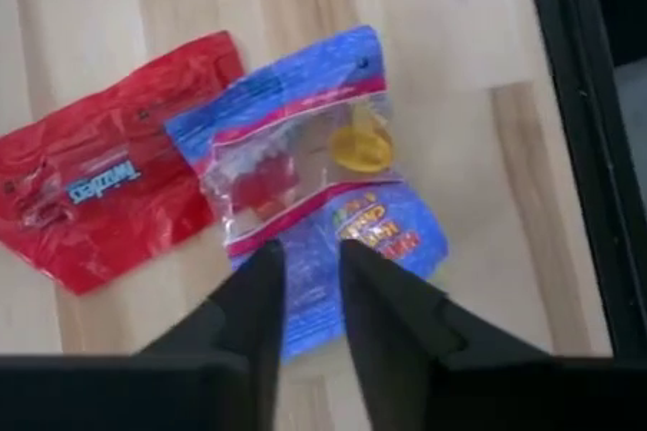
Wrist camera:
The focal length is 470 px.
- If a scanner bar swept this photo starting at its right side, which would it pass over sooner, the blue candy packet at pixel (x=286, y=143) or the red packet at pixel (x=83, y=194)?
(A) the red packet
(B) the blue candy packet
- (B)
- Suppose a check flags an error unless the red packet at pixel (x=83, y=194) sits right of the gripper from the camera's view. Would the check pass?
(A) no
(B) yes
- (A)
